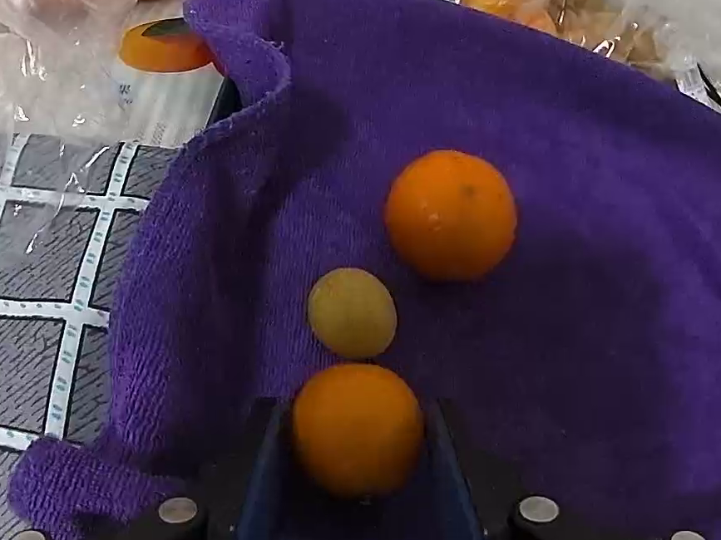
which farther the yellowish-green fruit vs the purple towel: the purple towel
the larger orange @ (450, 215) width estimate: 4 cm
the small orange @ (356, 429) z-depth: 11 cm
